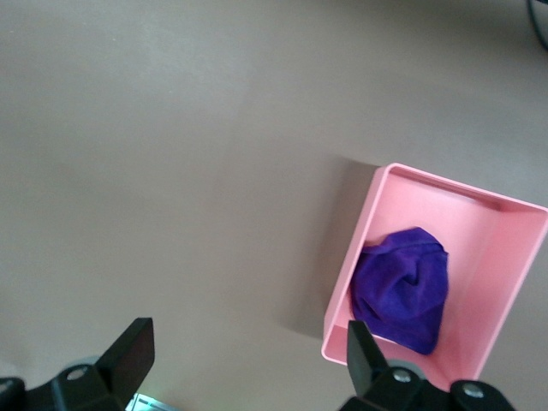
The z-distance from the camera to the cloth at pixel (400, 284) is 55.1 cm.
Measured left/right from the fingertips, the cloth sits 22.2 cm right.
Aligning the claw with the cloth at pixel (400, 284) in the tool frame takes 22.2 cm right and 11.4 cm down.
